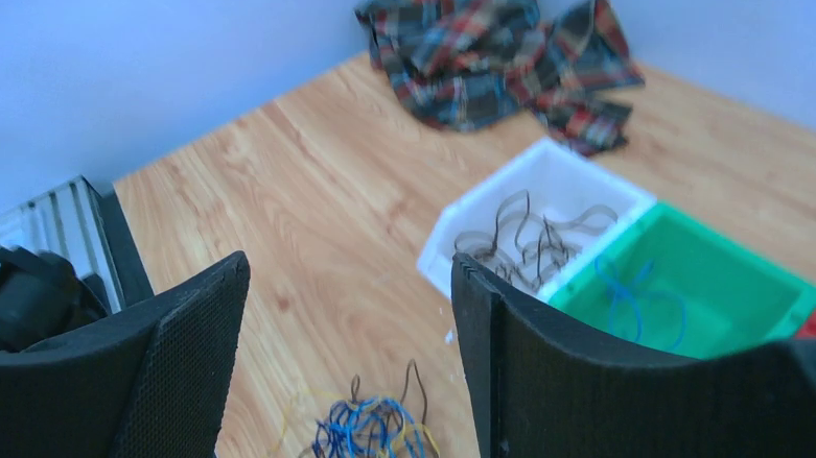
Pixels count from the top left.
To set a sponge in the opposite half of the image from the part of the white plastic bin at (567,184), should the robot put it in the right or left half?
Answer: Left
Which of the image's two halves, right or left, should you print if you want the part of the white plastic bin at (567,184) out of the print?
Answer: Left
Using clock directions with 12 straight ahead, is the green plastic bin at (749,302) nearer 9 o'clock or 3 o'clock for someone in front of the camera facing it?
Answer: 9 o'clock
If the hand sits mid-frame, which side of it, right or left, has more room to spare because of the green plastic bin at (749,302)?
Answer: Left
